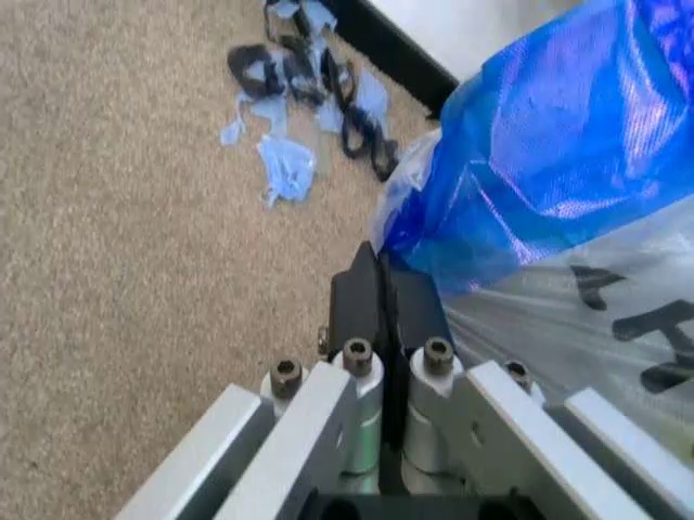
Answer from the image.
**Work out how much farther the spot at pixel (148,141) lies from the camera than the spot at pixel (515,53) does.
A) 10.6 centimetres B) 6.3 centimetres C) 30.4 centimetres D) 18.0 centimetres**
D) 18.0 centimetres

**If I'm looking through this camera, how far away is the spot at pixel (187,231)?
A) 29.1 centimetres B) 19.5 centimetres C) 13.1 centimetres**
A) 29.1 centimetres

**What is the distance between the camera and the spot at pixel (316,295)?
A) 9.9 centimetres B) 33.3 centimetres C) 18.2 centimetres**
B) 33.3 centimetres

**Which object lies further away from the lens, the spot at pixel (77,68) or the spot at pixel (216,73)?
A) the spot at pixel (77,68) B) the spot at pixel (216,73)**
B) the spot at pixel (216,73)

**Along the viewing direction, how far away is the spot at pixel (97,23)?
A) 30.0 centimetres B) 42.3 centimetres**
A) 30.0 centimetres

